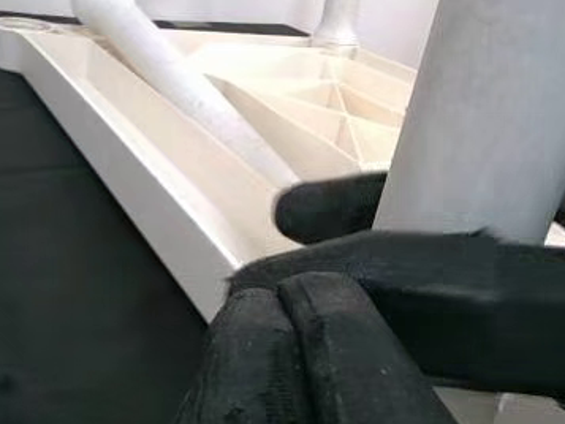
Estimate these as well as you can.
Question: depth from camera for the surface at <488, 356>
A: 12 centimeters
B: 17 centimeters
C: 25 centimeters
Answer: A

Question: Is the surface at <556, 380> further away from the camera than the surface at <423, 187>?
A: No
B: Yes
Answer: A

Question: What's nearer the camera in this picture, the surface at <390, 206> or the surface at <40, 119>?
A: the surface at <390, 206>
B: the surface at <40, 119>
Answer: A

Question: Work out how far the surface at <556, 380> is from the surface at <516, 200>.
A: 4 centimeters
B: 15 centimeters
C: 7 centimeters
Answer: A

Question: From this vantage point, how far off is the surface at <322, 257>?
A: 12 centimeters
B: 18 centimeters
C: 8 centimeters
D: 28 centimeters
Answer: A

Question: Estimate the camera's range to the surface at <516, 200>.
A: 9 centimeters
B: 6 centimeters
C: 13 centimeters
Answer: C

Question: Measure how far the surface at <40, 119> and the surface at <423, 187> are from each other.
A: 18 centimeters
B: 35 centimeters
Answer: B

